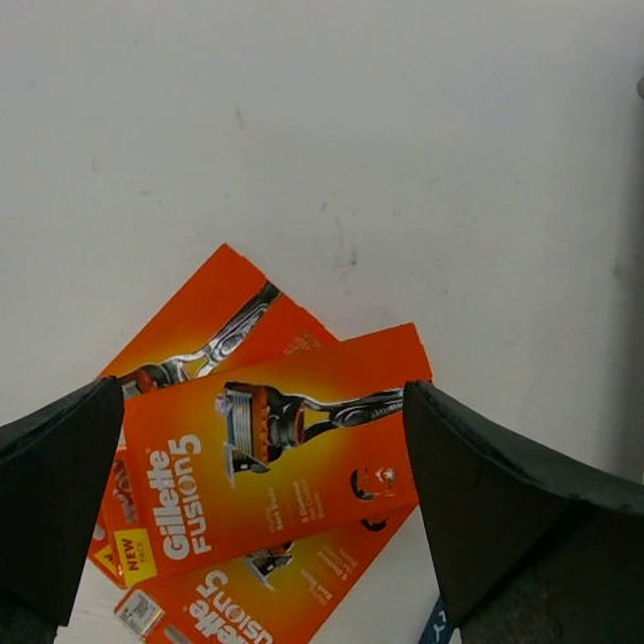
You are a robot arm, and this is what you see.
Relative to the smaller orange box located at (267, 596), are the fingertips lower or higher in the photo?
Higher
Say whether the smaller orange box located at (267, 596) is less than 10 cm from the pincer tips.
No
